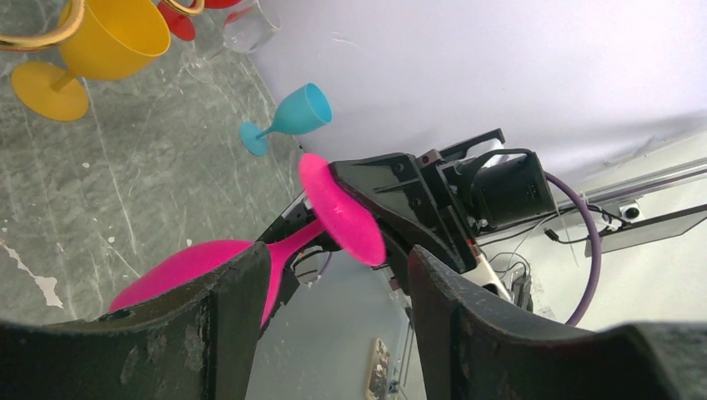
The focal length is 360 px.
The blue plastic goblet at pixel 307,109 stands 6.5 inches high.
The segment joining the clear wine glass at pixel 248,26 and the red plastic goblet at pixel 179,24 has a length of 5.8 inches.
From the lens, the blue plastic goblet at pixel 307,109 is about 24.8 inches away.
